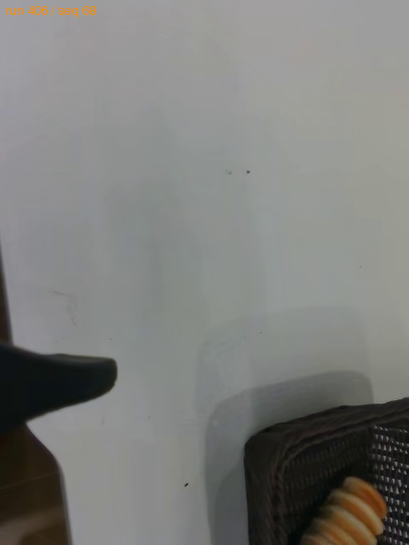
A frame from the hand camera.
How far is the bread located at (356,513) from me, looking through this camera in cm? 48.2
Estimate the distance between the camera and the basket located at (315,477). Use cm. 51.3
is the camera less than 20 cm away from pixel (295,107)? No.
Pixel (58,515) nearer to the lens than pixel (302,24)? Yes.
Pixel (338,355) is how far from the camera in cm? 54.5
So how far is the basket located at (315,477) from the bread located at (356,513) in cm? 4.8
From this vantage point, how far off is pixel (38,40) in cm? 42.1
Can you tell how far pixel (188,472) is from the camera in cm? 46.6
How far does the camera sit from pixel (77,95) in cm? 43.3
